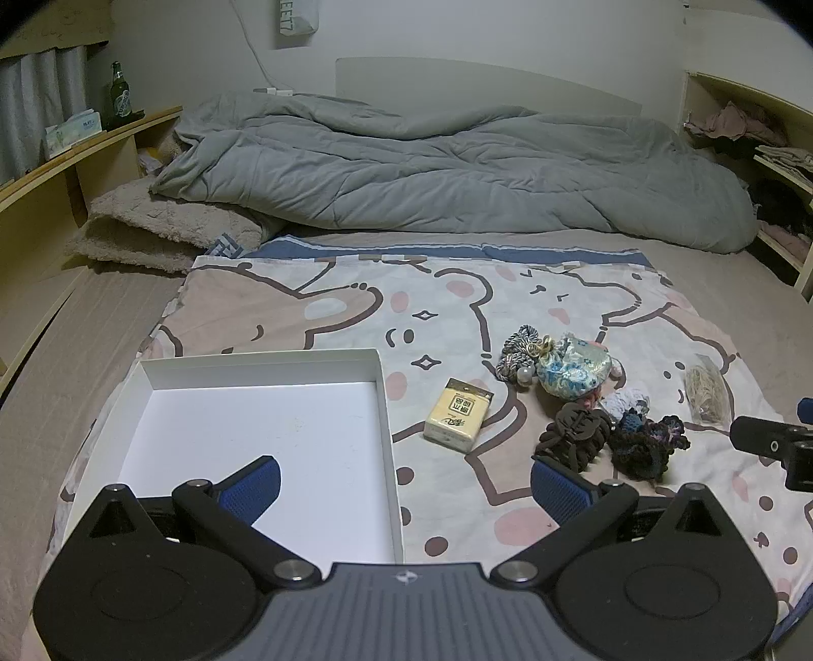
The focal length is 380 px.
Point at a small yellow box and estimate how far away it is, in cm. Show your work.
Location: (456, 418)
Edges: (435, 405), (481, 424)
Span in the image = √((481 − 435)² + (424 − 405)²) = 50 px
Actual span ≈ 5.3 cm
Depth = focal length × actual span ÷ span in the image = 380 × 5.3 ÷ 50 = 40.3 cm
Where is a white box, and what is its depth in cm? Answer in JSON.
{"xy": [196, 416], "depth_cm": 40.7}
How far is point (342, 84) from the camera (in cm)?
98.2
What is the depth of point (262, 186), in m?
0.670
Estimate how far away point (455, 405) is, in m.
0.403
